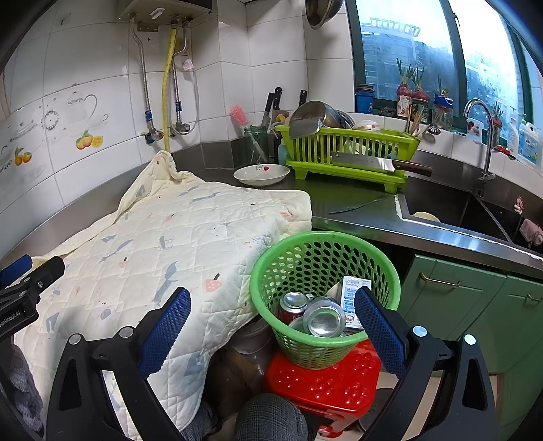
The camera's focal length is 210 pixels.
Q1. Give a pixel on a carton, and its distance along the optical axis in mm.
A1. column 349, row 299, 373 mm

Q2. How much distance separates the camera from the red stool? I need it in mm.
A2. 394 mm

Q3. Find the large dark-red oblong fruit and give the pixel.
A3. large dark-red oblong fruit not visible

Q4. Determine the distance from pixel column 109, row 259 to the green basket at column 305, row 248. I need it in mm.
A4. 448 mm

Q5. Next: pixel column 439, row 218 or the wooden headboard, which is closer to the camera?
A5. can't see any wooden headboard

